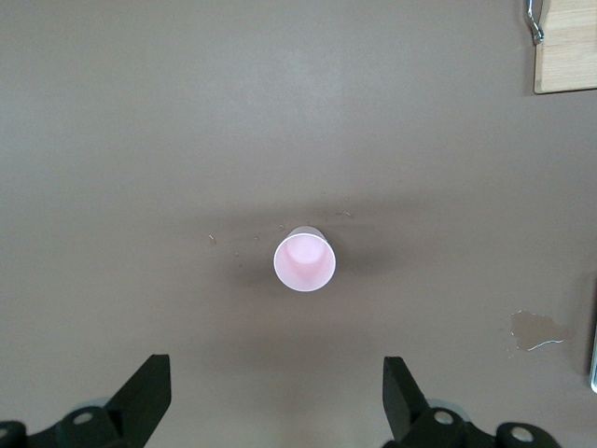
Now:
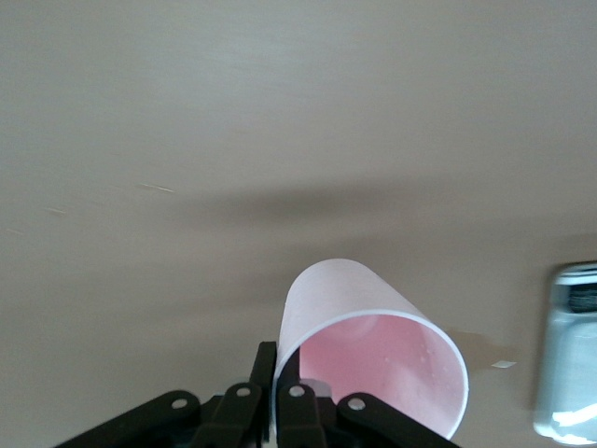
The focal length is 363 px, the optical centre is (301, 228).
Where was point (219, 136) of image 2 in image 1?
[386, 184]
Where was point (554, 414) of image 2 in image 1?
out of view
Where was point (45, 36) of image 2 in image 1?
[294, 129]
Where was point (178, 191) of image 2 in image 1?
[357, 217]
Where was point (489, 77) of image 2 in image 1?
[555, 149]
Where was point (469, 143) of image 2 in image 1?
[542, 188]
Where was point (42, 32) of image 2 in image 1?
[293, 127]
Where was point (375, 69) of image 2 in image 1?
[483, 145]
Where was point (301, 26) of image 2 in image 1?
[441, 121]
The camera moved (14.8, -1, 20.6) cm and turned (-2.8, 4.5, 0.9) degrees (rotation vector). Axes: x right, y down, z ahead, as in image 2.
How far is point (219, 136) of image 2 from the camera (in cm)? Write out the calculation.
Same point in image 1: (386, 184)
Lens distortion: small
Corrected for the turn = (386, 184) rotated by (2.8, -4.5, -0.9) degrees = (356, 166)
Disparity in x = 356 − 219 = 137 px
Pixels from centre = 356 − 301 = 55 px
Depth = (focal length × move right − pixels from centre × move ahead) / disparity = (363 × 14.8 − 55 × 20.6) / 137 = (5372.4 − 1133) / 137 = 4239.4 / 137 = 30.9 cm
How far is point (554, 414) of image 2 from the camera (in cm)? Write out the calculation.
Same point in image 1: out of view, so can't triangulate
Estimated depth ≈ 38.7 cm
